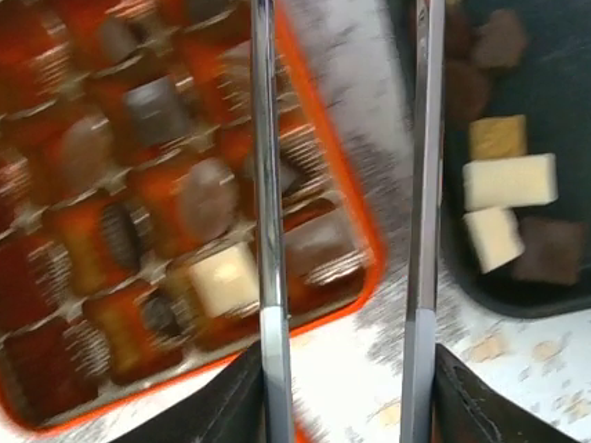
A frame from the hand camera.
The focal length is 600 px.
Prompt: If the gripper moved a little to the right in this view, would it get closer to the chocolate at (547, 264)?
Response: yes

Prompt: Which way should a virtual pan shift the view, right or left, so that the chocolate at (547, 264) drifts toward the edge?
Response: left

